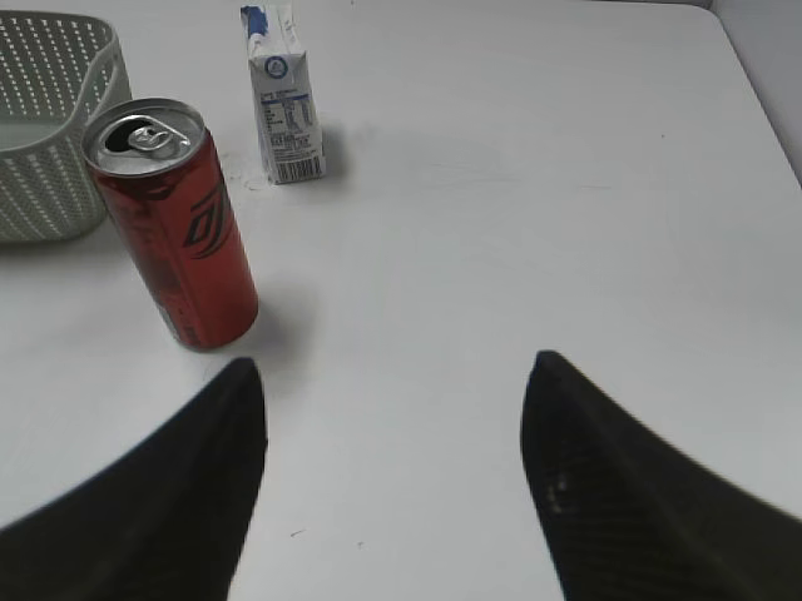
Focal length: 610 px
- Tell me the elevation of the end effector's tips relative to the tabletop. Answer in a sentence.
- I'd estimate 20.1 centimeters.
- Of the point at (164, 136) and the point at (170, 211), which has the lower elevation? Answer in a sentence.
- The point at (170, 211) is lower.
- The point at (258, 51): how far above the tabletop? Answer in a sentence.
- Its height is 10.1 centimeters.
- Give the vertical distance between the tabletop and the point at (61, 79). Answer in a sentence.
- Its height is 4.4 centimeters.
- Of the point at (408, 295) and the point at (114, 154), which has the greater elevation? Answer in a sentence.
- It's the point at (114, 154).
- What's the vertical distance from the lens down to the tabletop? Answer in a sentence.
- It's 31.1 centimeters up.
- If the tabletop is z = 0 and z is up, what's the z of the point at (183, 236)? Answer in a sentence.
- Its height is 9.8 centimeters.
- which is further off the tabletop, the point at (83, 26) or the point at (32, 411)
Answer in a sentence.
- It's the point at (83, 26).
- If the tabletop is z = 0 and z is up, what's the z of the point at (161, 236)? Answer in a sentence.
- Its height is 10.1 centimeters.
